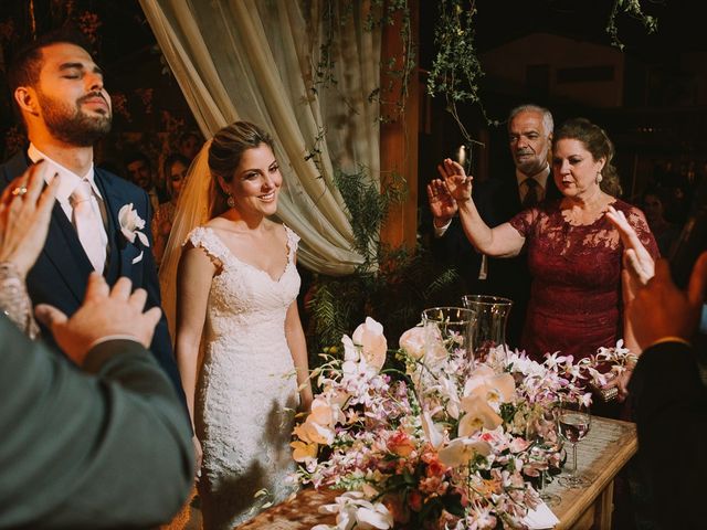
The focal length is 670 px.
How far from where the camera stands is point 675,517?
2.99 feet

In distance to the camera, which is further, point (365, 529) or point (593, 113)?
point (593, 113)

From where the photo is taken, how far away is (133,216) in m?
2.01

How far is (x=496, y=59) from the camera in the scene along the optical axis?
10000mm

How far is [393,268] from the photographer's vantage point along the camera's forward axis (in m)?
3.22

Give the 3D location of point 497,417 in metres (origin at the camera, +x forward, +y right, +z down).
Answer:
(1.30, 0.28, 0.30)

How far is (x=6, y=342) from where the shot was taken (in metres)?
0.67

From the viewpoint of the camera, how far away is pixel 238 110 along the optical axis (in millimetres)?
2695

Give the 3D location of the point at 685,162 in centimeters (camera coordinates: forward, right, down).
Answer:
(920, 458, -141)

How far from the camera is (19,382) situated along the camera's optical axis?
66 cm

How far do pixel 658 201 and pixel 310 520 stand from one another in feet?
13.3

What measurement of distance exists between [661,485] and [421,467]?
498 millimetres

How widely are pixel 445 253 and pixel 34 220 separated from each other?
2.42 metres

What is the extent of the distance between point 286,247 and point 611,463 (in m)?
1.34

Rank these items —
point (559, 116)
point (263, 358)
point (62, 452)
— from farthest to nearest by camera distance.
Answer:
point (559, 116) > point (263, 358) > point (62, 452)

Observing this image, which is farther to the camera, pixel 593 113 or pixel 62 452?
pixel 593 113

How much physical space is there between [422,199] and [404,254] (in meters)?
2.30

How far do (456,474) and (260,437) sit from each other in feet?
4.00

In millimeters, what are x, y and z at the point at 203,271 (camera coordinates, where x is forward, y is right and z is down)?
(2270, -509, 21)

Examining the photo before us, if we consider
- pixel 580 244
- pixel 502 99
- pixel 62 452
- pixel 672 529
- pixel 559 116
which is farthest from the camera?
pixel 559 116

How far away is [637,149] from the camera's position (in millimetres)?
9680

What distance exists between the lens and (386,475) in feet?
4.41
